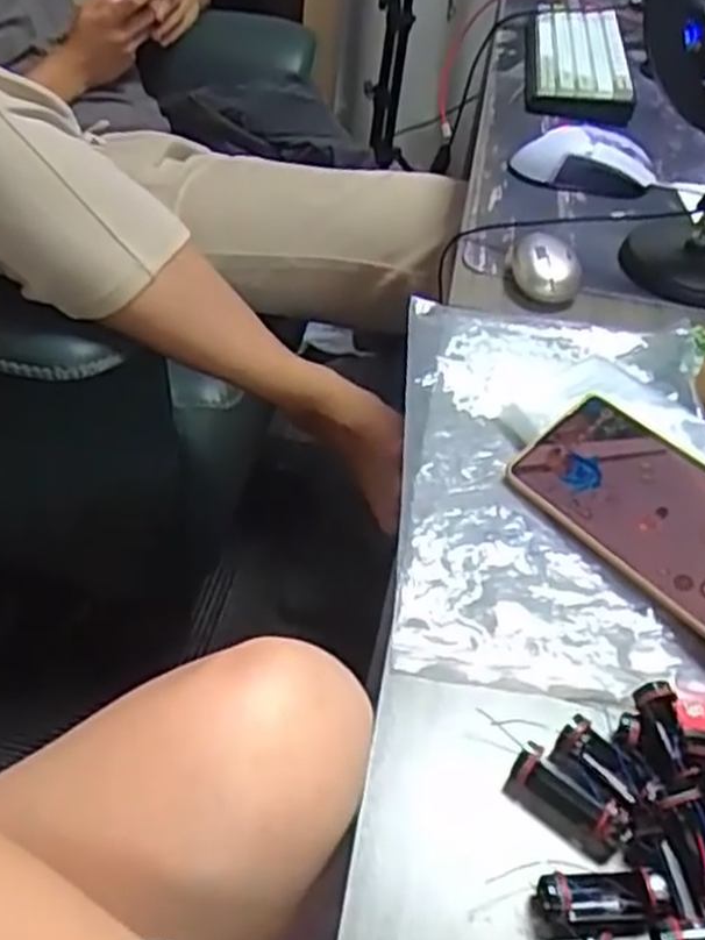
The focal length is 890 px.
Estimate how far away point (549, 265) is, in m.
0.66
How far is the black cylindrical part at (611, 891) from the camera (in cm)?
34.4
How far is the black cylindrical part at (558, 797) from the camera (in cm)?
37.0
